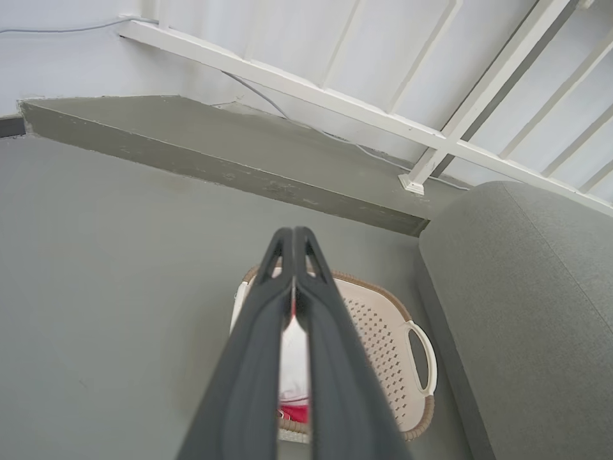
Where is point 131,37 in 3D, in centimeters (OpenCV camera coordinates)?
(-37.3, -41.3, 61.8)

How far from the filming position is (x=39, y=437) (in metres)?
0.338

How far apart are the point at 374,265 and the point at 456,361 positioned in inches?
10.98

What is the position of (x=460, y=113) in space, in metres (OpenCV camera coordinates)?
(0.411, -0.313, 0.854)

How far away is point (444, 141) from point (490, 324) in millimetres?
548

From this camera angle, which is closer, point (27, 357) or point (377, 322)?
point (27, 357)

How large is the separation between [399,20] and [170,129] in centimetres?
69.0

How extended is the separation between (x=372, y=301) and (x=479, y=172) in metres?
0.884

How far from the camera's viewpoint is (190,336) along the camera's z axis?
0.494 metres

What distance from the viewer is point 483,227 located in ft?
1.940

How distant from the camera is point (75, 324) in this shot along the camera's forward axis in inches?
16.99

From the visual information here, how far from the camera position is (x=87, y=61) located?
0.606 metres

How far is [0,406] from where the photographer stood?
1.110 feet

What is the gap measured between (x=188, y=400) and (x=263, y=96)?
82.9 cm

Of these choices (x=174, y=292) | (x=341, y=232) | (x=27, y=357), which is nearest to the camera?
(x=27, y=357)

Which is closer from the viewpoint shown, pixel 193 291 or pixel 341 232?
pixel 193 291

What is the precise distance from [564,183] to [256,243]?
3.448 ft

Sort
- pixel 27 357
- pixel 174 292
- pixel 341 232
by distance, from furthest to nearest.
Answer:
pixel 341 232
pixel 174 292
pixel 27 357

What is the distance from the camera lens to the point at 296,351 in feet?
1.540

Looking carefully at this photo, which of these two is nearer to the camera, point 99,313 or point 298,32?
point 99,313

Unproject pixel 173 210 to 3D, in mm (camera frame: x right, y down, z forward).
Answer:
(-283, -41, 644)

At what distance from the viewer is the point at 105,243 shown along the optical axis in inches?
20.96

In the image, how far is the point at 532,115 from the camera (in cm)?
100.1
